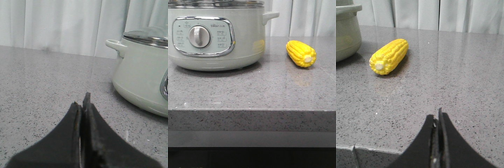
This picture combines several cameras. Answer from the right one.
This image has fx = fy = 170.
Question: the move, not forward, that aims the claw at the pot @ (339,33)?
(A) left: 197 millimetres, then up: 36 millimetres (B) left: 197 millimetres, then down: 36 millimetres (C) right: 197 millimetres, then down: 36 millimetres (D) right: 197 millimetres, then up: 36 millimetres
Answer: A

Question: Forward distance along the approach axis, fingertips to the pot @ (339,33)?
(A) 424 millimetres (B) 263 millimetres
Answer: B

